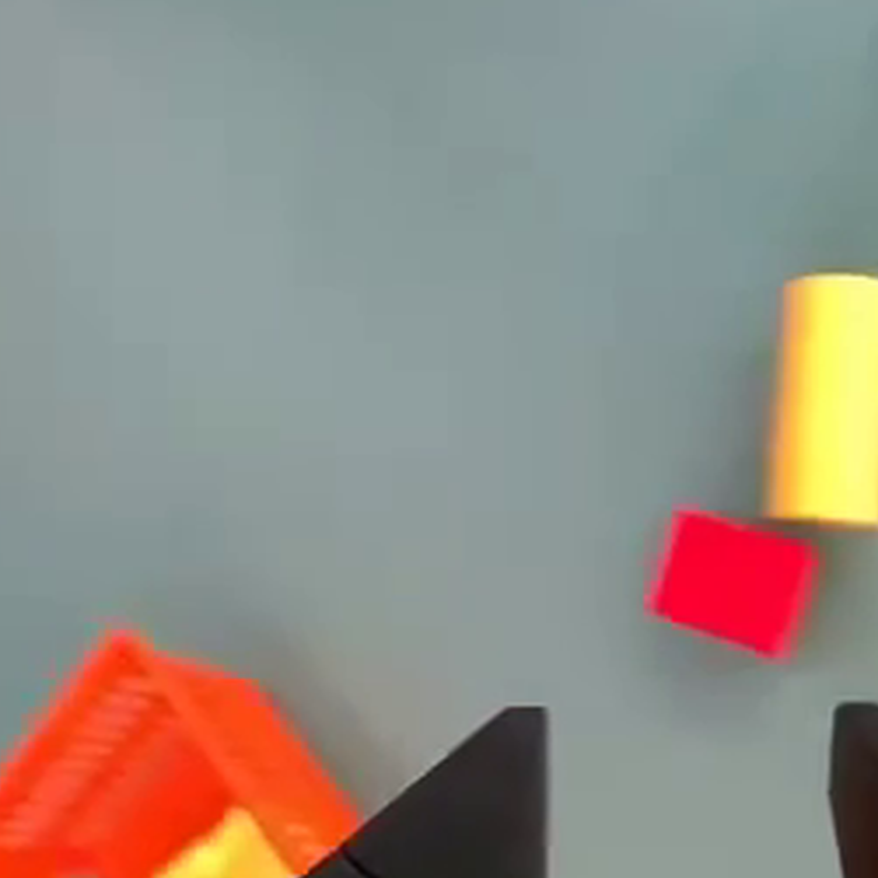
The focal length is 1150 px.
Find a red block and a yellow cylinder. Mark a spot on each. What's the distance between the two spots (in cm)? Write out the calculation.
Red block: at (736, 568), depth: about 29.4 cm
Yellow cylinder: at (844, 330), depth: about 28.0 cm
Offset across the image: about 6.3 cm
Depth offset = 29.4 - 28.0 = 1.4 cm
Distance = sqrt(offset across the image^2 + depth offset^2) = sqrt(6.3^2 + 1.4^2) = 6.5 cm
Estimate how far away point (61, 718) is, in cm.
32.8
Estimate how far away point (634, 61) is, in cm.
33.5
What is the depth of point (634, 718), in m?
0.322
